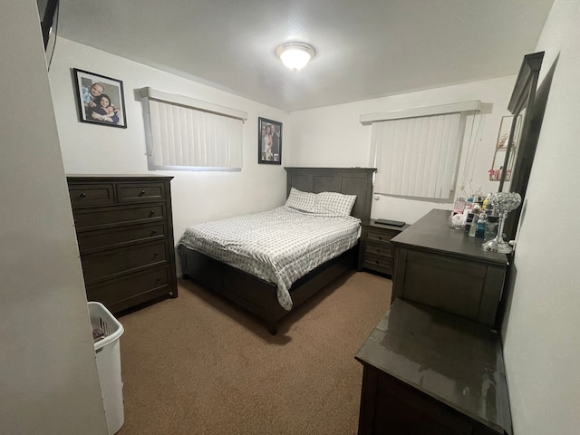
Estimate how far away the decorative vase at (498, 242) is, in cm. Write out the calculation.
Edges: (508, 192), (496, 252)
Real size ~ 30.4 cm
Size in pixels = sqrt((508 - 496)**2 + (252 - 192)**2) = 61 px
Focal length ~ 230 px
Depth = focal length * real size / size in pixels = 230 * 30.4 / 61 = 114.6 cm
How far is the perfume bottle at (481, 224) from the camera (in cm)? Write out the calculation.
Edges: (483, 213), (479, 238)
Real size ~ 15.7 cm
Size in pixels = sqrt((483 - 479)**2 + (238 - 213)**2) = 25 px
Depth = focal length * real size / size in pixels = 230 * 15.7 / 25 = 144.4 cm
